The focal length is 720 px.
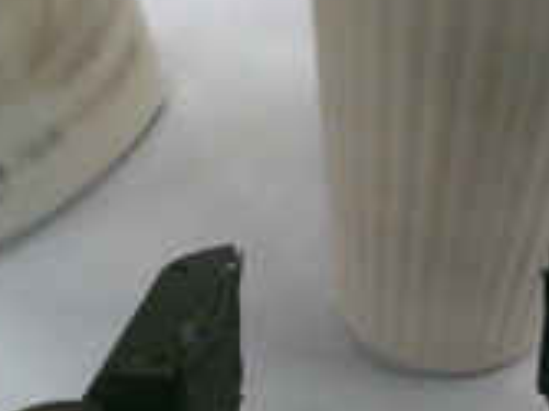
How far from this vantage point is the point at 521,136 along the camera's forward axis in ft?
0.347

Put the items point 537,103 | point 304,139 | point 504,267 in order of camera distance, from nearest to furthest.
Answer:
point 537,103, point 504,267, point 304,139

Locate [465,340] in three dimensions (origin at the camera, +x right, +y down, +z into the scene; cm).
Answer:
(4.0, 2.8, 14.5)

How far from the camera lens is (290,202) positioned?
0.641 ft

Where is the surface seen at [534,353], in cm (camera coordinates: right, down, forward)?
(6.0, 3.4, 15.8)

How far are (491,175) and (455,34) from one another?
0.087ft

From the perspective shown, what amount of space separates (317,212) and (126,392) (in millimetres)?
125

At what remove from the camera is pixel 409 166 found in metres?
0.115

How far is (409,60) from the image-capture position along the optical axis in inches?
3.99

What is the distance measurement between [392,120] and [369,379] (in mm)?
72

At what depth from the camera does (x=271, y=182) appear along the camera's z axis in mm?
201

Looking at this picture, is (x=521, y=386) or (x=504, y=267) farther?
(x=521, y=386)

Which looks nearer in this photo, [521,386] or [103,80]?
[521,386]

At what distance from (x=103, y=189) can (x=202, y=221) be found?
32 millimetres

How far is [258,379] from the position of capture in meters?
0.163

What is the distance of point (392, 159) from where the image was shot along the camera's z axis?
0.117 meters

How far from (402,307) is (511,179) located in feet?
0.136

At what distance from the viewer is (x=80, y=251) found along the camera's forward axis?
19.3 centimetres

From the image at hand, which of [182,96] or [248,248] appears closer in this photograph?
[248,248]

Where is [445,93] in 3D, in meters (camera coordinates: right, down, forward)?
(0.025, -0.016, 0.102)

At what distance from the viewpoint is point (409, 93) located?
0.345 feet

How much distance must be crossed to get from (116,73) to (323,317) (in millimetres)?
85

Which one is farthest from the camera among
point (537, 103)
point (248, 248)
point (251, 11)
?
point (251, 11)
